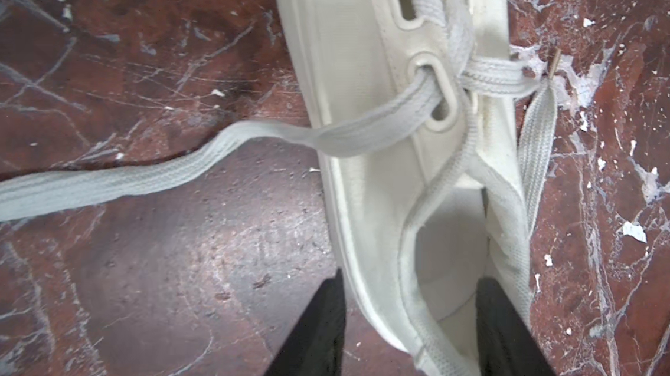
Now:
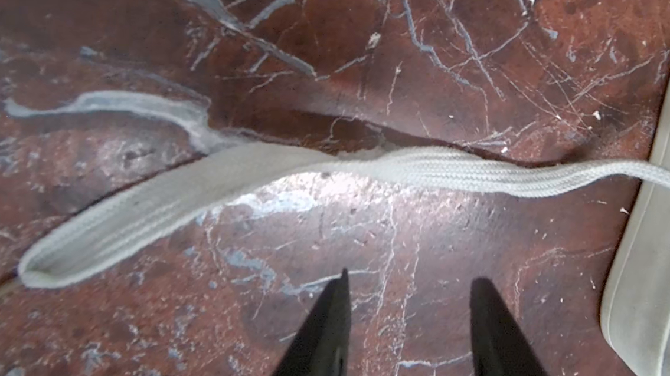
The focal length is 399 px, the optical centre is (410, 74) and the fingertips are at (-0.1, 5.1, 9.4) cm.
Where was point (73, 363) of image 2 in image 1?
out of view
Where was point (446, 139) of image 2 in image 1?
[40, 166]
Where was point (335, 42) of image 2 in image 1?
out of view
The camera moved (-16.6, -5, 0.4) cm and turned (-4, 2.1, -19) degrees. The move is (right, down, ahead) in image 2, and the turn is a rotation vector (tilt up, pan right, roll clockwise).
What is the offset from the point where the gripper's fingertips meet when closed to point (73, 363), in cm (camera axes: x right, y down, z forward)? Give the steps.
Match in image 1: out of view, so can't triangulate
Estimated depth ≈ 12.7 cm
Right of the camera ≈ -10.8 cm
Down from the camera ≈ 8.6 cm
From the fingertips = (right, down, depth) - fingertips = (-10.8, 8.6, 12.7) - (-0.1, 5.1, 9.4) = (-10.7, 3.5, 3.3) cm
Is that point where the fingertips would close? no
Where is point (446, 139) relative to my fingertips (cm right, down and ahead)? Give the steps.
Match in image 1: (40, 166)
Lens distortion: small
Without the rotation = (40, 166) rotated by (4, -2.1, 19) degrees = (7, 9)
Shift in x = 7 - 446 = -439 px
Pixels from centre = 7 - 410 = -403 px
Depth = (focal length * move right - pixels from centre * move ahead) / shift = (399 * (-16.6) - (-403) * 0.4) / (-439) = (-6623.4 - (-161.2)) / (-439) = -6462.2 / (-439) = 14.7 cm
Right of the camera ≈ 1.3 cm
Down from the camera ≈ 2.2 cm
From the fingertips = (right, down, depth) - fingertips = (1.3, 2.2, 14.7) - (-0.1, 5.1, 9.4) = (1.4, -2.9, 5.3) cm
Is that point where the fingertips would close? no
